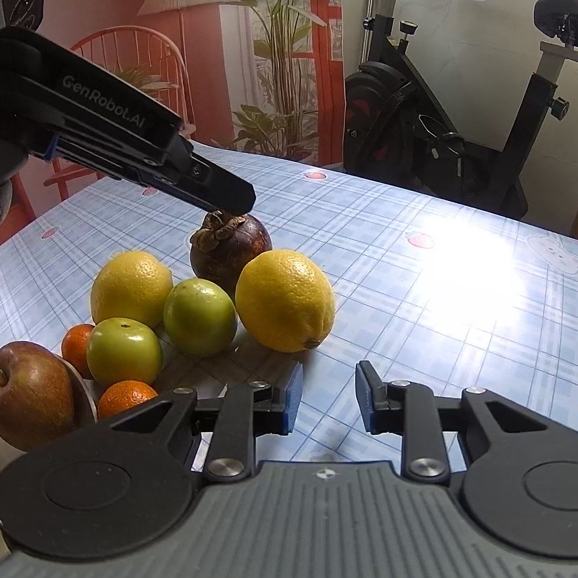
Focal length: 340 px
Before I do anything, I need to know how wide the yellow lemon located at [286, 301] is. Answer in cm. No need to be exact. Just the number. 6
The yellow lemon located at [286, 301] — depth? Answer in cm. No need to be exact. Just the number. 18
